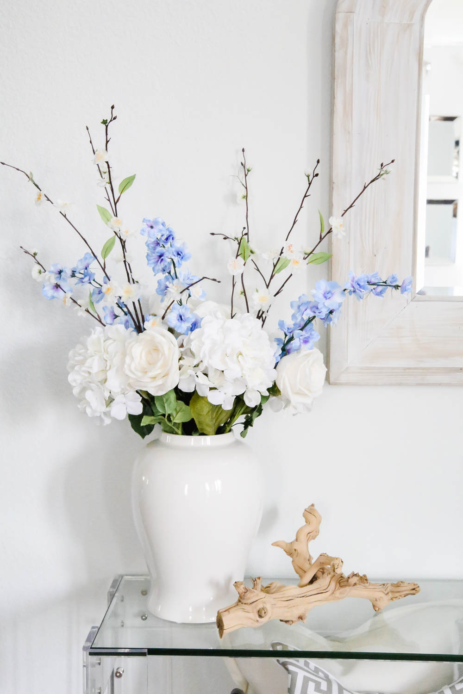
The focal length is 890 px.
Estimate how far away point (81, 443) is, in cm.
172.0
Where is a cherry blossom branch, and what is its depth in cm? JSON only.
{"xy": [119, 235], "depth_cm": 148.2}
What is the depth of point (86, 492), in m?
1.724
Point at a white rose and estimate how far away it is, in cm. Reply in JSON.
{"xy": [153, 361], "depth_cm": 139.4}
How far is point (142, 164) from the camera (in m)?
1.685
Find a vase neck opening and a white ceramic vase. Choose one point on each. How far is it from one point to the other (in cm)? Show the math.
Vase neck opening: at (197, 440), depth ~ 150.2 cm
White ceramic vase: at (196, 520), depth ~ 146.0 cm
Gap across the image ~ 12.8 cm
Depth gap = 150.2 - 146.0 = 4.2 cm
Total distance = sqrt(gap across the image**2 + depth gap**2) = sqrt(12.8**2 + 4.2**2) = 13.5 cm
